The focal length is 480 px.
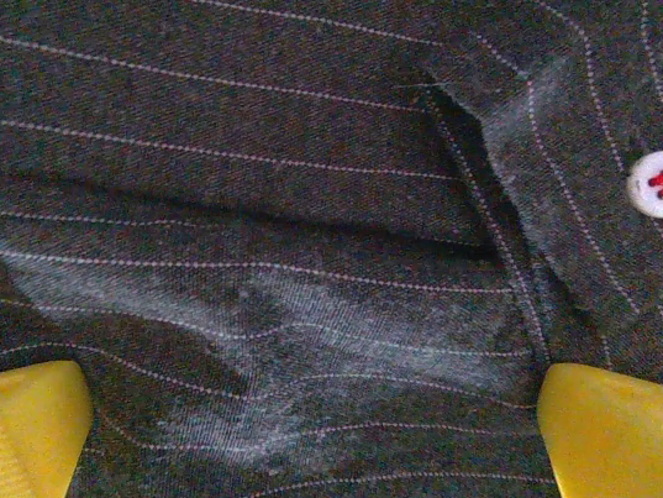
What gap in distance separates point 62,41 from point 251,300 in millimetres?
55

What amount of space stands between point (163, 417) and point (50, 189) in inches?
1.79

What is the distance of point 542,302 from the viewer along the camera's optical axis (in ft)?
0.31

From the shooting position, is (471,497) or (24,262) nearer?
(24,262)

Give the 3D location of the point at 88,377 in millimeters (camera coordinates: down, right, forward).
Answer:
(24, -46, 89)

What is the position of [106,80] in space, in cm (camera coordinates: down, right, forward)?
(-2.9, -3.9, 8.1)

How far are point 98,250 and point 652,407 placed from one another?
92mm

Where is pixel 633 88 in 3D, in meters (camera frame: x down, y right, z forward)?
(-0.029, 0.054, 0.087)

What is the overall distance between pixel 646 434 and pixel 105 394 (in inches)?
3.46

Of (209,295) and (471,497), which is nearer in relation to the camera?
(209,295)

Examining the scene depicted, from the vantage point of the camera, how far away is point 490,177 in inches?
3.57

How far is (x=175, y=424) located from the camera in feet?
0.29

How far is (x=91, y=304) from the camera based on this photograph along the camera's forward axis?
83 mm

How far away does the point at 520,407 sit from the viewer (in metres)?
0.10

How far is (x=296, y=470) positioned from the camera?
9.8 cm

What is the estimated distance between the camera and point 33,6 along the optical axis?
0.08 m

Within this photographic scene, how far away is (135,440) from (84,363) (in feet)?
0.06

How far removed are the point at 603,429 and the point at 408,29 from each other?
74 mm

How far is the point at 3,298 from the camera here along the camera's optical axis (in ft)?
0.26

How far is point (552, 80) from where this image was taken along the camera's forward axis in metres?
0.08
